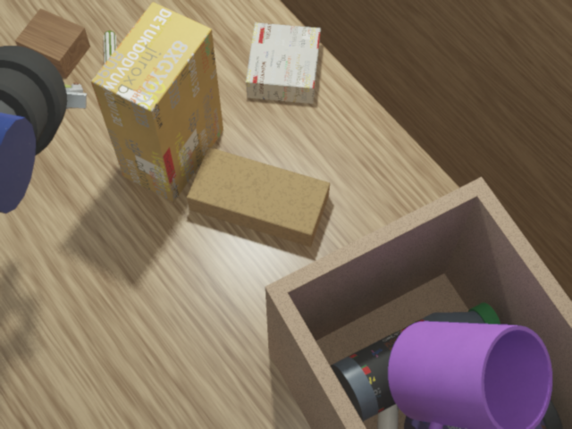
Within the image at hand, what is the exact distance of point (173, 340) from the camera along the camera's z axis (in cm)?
85.3

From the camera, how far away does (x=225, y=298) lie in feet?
2.859

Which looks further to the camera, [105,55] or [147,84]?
[105,55]

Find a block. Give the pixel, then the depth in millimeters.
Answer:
[55, 40], 962 millimeters

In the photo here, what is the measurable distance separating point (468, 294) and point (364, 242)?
0.593 feet

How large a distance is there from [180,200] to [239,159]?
0.244ft

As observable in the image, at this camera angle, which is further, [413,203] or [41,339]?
[413,203]

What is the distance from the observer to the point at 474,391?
0.634m

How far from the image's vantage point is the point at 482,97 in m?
1.458

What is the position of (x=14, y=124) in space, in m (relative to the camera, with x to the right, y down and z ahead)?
(-0.154, -0.051, 0.514)

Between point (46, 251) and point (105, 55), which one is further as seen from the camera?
point (105, 55)

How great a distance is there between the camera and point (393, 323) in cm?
85.7

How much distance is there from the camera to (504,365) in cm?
70.8

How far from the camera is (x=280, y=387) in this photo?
833mm

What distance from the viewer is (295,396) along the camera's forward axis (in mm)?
816

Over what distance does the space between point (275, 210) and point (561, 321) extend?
0.302 meters

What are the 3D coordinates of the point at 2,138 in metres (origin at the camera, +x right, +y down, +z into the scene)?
(-0.158, -0.042, 0.502)

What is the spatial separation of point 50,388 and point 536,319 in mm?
439
